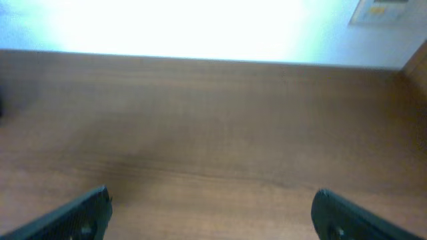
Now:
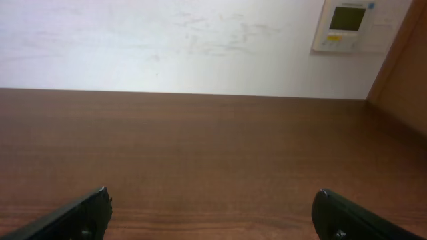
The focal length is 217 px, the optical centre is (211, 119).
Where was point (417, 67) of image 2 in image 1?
out of view
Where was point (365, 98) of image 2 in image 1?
[401, 68]
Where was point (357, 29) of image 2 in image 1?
[405, 1]
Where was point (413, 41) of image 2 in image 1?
out of view
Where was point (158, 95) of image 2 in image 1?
[198, 61]
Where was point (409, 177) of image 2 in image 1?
[400, 157]
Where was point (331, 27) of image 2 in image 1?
[376, 0]
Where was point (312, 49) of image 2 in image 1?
[351, 20]
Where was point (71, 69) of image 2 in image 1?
[125, 37]
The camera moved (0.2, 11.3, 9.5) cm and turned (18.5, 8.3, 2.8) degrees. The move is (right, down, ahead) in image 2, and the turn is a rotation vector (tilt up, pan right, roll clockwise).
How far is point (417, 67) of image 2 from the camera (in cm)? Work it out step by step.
In image 1: out of view, so can't triangulate
Estimated depth ≈ 53.2 cm
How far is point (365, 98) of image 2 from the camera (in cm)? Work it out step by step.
In image 1: (401, 68)
Lens distortion: small
Corrected for the turn = (401, 68) rotated by (-18.5, -8.3, -2.8) degrees = (347, 133)
Shift in y = 133 - 98 = 35 px
Pixels from centre = 133 - 119 = 14 px
Depth = (focal length × move down - pixels from centre × move ahead) / shift = (217 × 11.3 - 14 × 9.5) / 35 = (2452.1 - 133) / 35 = 2319.1 / 35 = 66.3 cm
